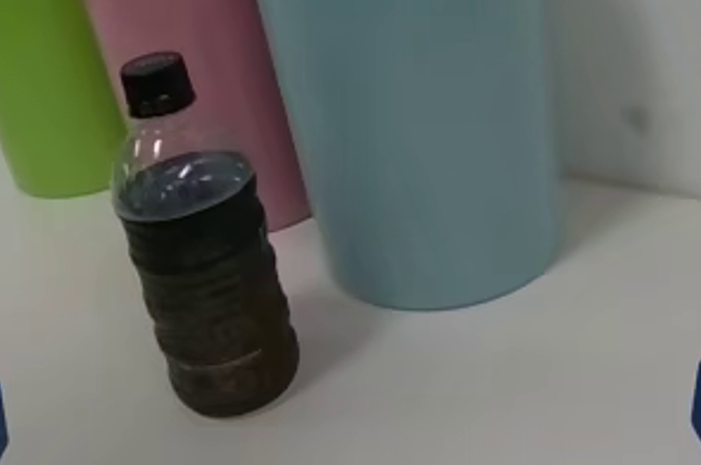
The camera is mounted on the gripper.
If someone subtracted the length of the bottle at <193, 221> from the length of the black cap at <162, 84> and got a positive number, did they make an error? Yes.
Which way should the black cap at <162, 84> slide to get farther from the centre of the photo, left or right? Left.
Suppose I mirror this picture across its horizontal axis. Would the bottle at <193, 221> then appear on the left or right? Left.
